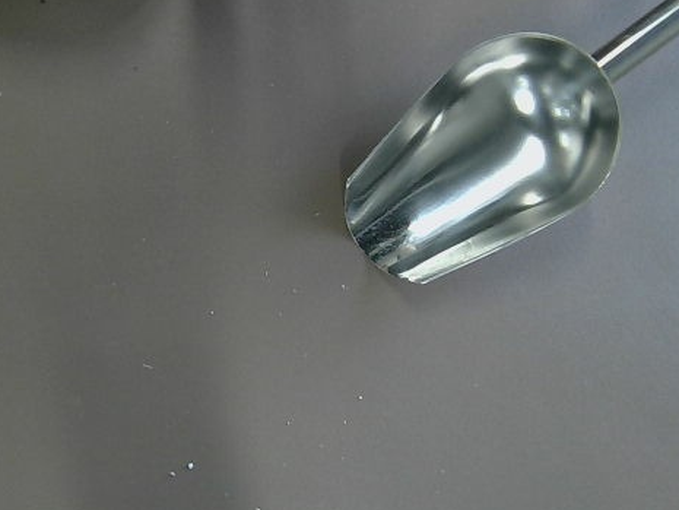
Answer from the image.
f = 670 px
Prompt: Estimate the camera's range to the point at (438, 345).
Response: Approximately 38.5 centimeters

Prompt: What's the distance from my viewpoint to the metal scoop at (485, 162)?
Response: Approximately 36.7 centimeters

Prompt: Depth reading at the point at (657, 40)?
Response: Approximately 36.6 centimeters

Prompt: Give me the depth of the point at (678, 433).
Response: Approximately 39.2 centimeters

Prompt: How far away does the point at (451, 257) sit from the point where this was shot?
Response: Approximately 37.4 centimeters

Prompt: what is distance of the point at (156, 211) to the camera
Response: Approximately 37.7 centimeters

Prompt: what depth is the point at (250, 10) at
Response: Approximately 38.6 centimeters

